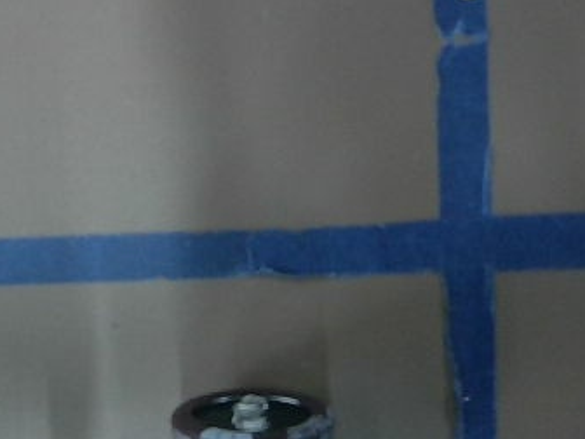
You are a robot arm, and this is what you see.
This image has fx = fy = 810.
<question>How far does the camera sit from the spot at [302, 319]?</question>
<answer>16.4cm</answer>
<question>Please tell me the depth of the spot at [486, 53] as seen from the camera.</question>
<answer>16.0cm</answer>
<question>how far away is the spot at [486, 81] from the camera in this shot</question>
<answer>16.0cm</answer>
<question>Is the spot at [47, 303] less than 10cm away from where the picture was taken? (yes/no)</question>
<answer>no</answer>
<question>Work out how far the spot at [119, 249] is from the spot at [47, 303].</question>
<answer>1.9cm</answer>
